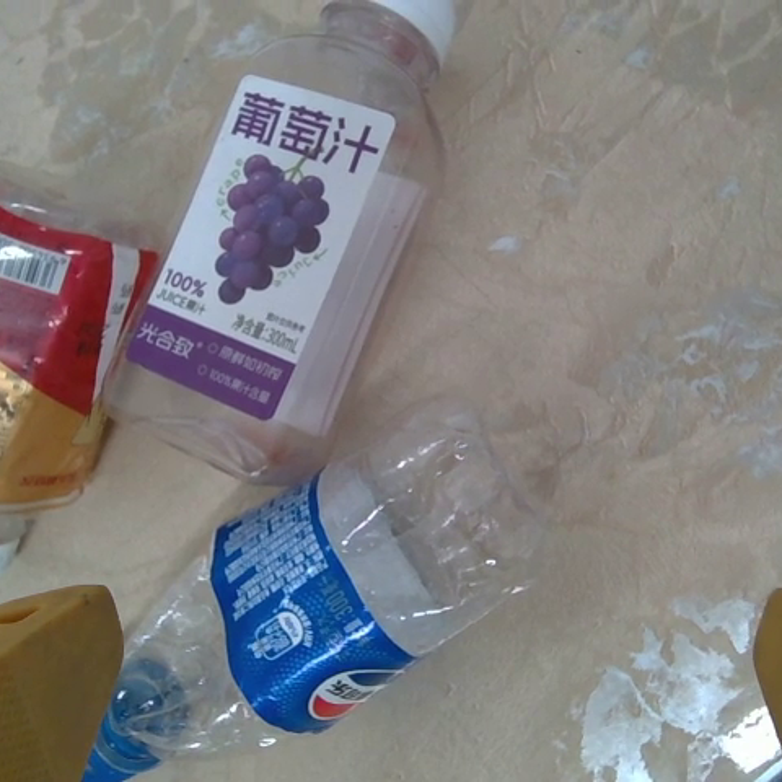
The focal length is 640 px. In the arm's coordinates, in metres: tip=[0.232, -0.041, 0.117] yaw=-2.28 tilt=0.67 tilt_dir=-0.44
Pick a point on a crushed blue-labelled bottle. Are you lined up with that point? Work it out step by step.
Crushed blue-labelled bottle: at (318, 593)
Where the gripper would land if it went straight down: (491, 572)
Error right in the image ≈ -0.042 m
Error up in the image ≈ -0.006 m
Image right, in the arm's axes = (cos(yaw), sin(yaw)) = (cos(-2.28), sin(-2.28)) = (-0.651, -0.759)
Image up, in the arm's axes = (-sin(yaw), cos(yaw)) = (0.759, -0.651)
Move = error right · image right + error up · image up = -0.042 · (-0.651, -0.759) + (-0.006) · (0.759, -0.651) = (0.023, 0.036) m
Target = tip + move = (0.232, -0.041) + (0.023, 0.036) = (0.255, -0.005) m
Length of the move = √(0.023² + 0.036²) = 0.043 m
Lined up (within 0.02 m)? 0.043 ≥ 0.02, so no
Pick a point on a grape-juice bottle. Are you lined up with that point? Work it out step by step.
Grape-juice bottle: at (323, 171)
Where the gripper would land if it went straight down: (491, 572)
Error right in the image ≈ -0.047 m
Error up in the image ≈ 0.109 m
Image right, in the arm's axes = (cos(yaw), sin(yaw)) = (cos(-2.28), sin(-2.28)) = (-0.651, -0.759)
Image up, in the arm's axes = (-sin(yaw), cos(yaw)) = (0.759, -0.651)
Move = error right · image right + error up · image up = -0.047 · (-0.651, -0.759) + 0.109 · (0.759, -0.651) = (0.113, -0.035) m
Target = tip + move = (0.232, -0.041) + (0.113, -0.035) = (0.345, -0.076) m
Length of the move = √(0.113² + (-0.035)²) = 0.118 m
Lined up (within 0.02 m)? 0.118 ≥ 0.02, so no
